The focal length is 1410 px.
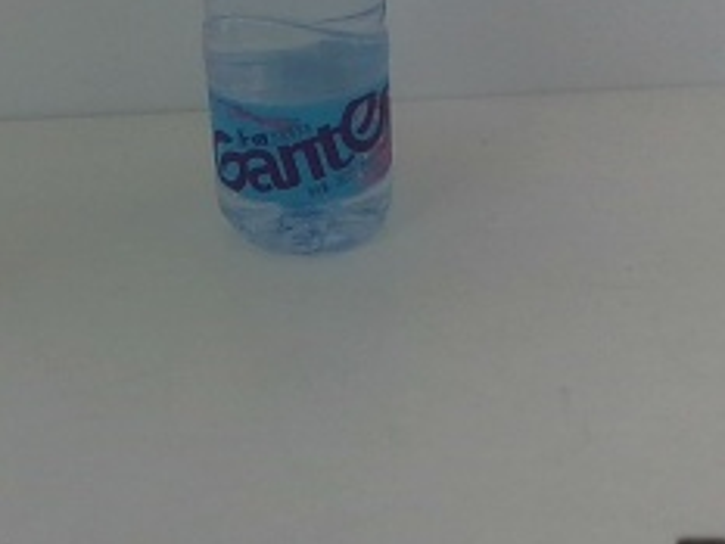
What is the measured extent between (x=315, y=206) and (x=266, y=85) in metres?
0.05

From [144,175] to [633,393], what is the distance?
22.9 centimetres

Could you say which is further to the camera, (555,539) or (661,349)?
(661,349)

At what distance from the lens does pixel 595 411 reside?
1.413 feet

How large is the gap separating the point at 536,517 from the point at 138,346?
0.14 metres

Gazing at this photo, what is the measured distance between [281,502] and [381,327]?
0.310 ft

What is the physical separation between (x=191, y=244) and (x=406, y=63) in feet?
0.53

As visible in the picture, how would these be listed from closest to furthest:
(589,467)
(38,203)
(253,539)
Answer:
(253,539), (589,467), (38,203)

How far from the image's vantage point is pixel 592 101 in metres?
0.63

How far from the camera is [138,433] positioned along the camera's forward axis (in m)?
0.42

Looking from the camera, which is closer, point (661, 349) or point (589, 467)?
point (589, 467)

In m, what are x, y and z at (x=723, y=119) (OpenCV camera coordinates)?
(0.145, -0.062, 0.608)

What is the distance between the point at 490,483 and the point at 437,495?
16 millimetres

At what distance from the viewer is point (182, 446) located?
0.41m

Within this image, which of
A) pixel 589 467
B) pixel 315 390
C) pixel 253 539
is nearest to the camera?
pixel 253 539

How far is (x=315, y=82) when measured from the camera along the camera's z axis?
479 millimetres

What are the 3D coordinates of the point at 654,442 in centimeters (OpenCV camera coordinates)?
(8.1, 4.8, 41.7)

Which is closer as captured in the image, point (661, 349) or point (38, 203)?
point (661, 349)

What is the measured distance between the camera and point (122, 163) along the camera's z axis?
58.3 cm

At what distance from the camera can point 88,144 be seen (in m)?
0.60

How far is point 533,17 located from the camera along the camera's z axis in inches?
24.59

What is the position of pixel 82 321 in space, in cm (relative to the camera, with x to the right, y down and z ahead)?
(-9.5, 1.7, 47.5)

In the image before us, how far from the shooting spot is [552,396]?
0.44 metres
